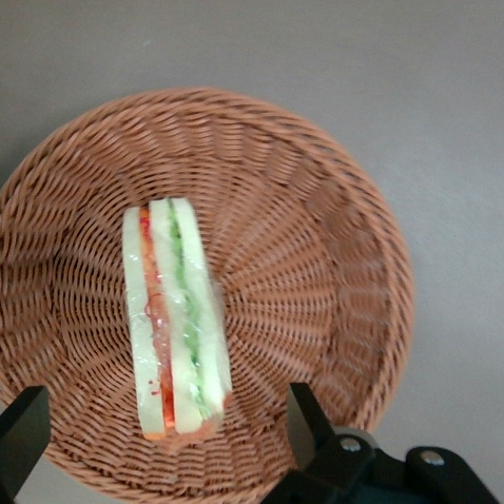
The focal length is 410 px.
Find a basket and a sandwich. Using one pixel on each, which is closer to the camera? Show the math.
Basket: pixel (326, 262), depth ≈ 30.4 cm
Sandwich: pixel (173, 314), depth ≈ 22.9 cm
Compare the depths: 22.9 < 30.4
Closer to the camera: sandwich
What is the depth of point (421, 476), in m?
0.09
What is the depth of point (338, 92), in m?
0.29
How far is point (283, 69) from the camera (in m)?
0.29
